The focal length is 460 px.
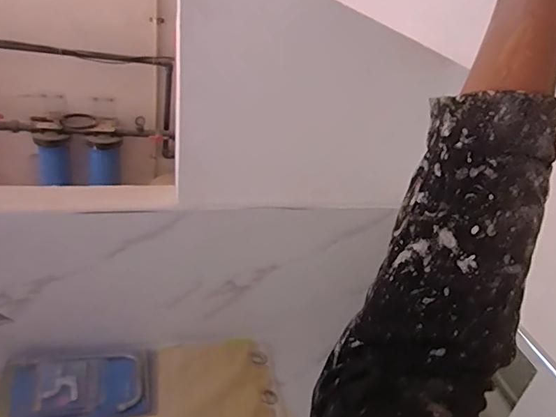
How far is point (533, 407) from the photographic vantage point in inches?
40.21

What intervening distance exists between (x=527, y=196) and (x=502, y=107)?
51mm

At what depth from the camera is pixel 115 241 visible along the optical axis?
1250 millimetres

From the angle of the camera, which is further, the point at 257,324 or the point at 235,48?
the point at 257,324

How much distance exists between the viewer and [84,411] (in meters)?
1.233

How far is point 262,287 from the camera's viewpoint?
4.612ft

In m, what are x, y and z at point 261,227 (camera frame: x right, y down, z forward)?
(-0.049, 0.057, 1.363)

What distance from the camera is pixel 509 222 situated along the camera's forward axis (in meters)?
0.252

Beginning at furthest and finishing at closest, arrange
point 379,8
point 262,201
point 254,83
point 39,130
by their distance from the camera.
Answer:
point 39,130, point 262,201, point 254,83, point 379,8

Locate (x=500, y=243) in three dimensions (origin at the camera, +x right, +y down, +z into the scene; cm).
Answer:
(12.2, 1.9, 25.1)

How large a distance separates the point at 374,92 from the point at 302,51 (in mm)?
205

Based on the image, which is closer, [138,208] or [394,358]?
[394,358]

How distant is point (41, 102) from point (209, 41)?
173.2cm

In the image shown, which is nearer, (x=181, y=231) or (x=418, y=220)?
(x=418, y=220)

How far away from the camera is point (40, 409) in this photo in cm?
123.4

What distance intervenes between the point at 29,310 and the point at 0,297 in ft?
0.367

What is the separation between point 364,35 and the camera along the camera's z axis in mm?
1094

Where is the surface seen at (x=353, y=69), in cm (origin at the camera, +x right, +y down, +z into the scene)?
(18.5, -34.3, 114.4)

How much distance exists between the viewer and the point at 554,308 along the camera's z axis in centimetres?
85.8

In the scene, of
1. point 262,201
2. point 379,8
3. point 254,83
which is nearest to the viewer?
point 379,8

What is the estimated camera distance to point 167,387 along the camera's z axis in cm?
134.1

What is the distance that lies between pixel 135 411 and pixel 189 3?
1059 mm

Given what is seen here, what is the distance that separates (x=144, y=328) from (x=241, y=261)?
383 millimetres
